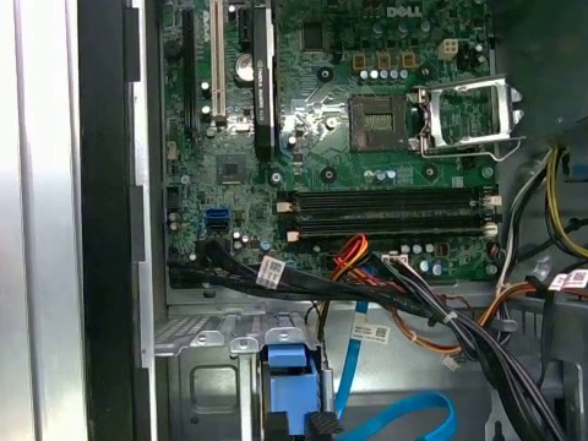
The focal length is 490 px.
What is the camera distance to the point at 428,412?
1.222 feet

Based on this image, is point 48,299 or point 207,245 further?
point 48,299

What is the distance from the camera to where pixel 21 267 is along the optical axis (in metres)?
0.364

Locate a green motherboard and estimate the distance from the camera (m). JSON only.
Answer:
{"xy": [368, 132], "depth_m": 0.368}

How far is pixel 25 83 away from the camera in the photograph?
1.234 ft

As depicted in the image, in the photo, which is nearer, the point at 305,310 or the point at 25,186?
the point at 305,310

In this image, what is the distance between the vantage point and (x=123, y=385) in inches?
7.52

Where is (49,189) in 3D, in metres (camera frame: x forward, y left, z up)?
(0.372, 0.192, 0.025)

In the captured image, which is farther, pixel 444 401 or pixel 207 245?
pixel 207 245

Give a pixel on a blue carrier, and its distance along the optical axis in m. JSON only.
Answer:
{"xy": [288, 380], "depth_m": 0.213}

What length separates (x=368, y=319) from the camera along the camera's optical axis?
0.319 m

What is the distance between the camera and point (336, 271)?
0.974 ft

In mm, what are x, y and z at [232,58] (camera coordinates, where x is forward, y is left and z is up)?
(364, 46, 120)

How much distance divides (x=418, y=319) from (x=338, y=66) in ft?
0.653

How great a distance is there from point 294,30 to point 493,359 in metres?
0.267

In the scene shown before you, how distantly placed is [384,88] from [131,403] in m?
0.284

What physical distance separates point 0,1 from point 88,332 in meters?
0.326

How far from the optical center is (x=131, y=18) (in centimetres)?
20.5

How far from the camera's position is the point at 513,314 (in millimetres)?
344
